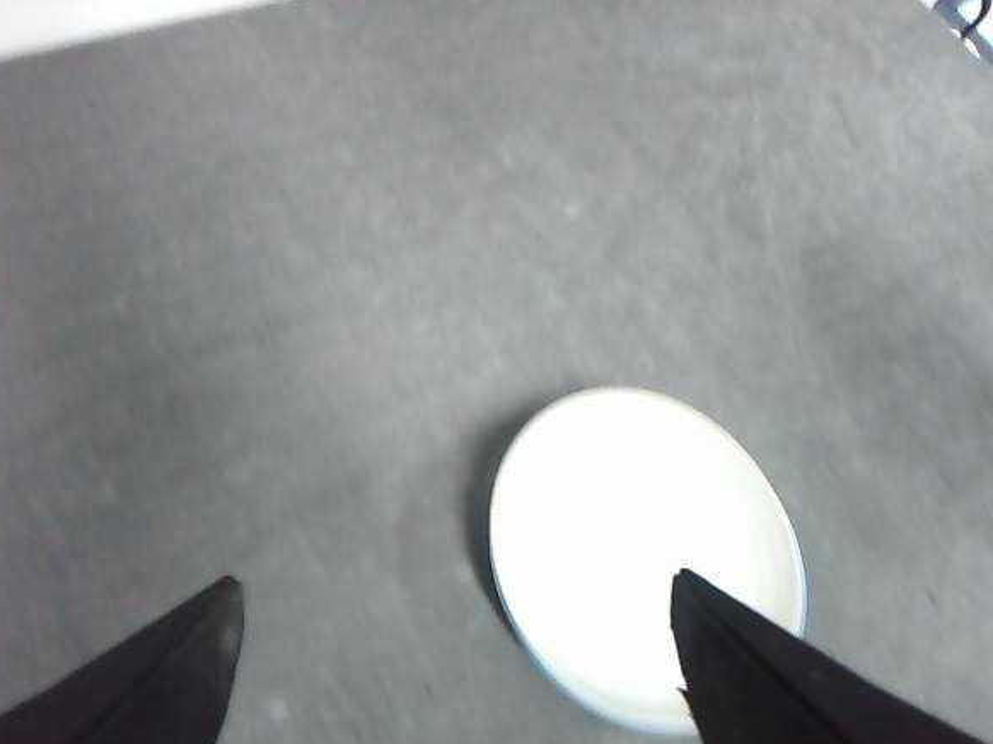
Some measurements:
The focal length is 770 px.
In the left-right direction, how far is the matte off-white round plate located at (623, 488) from the fingers?
a: 10.5 cm to the right
b: 10.5 cm to the left
a: 10.5 cm to the right
